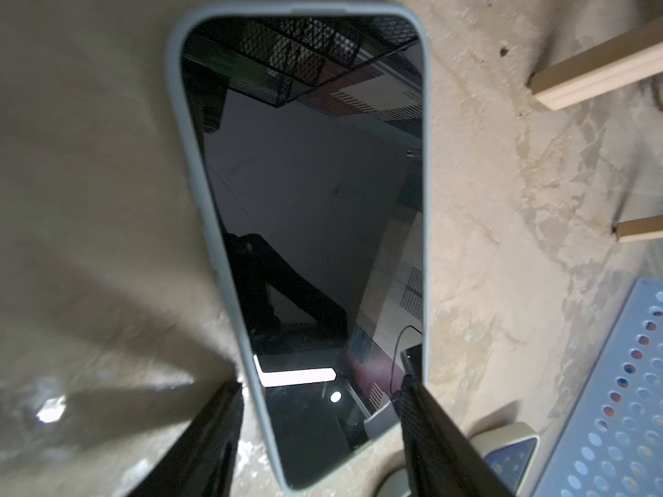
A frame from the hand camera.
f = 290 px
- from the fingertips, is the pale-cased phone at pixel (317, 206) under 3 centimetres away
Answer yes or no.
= No.
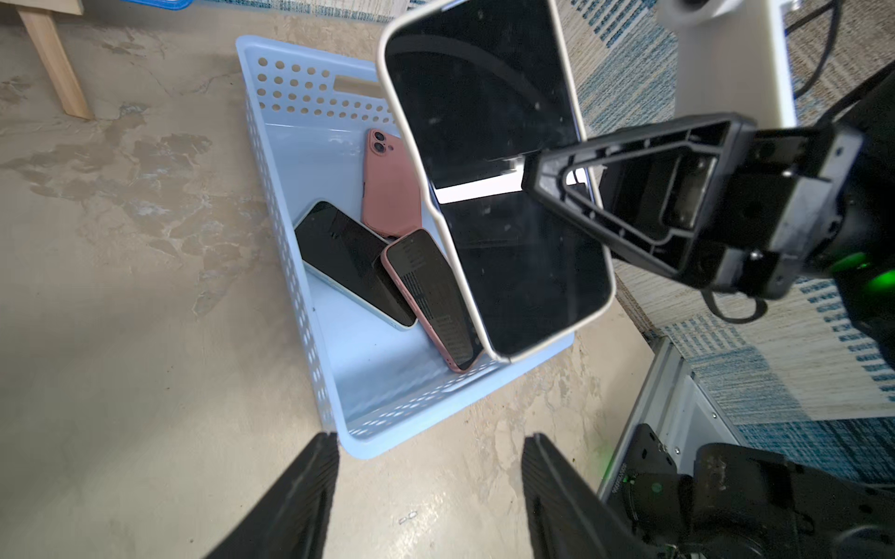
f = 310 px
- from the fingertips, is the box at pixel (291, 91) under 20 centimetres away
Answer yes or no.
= No.
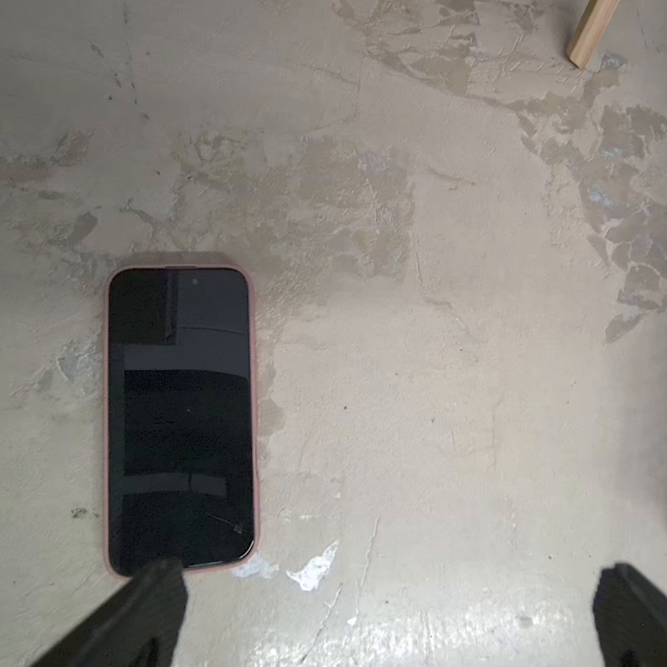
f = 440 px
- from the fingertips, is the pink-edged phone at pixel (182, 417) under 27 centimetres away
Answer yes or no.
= Yes.
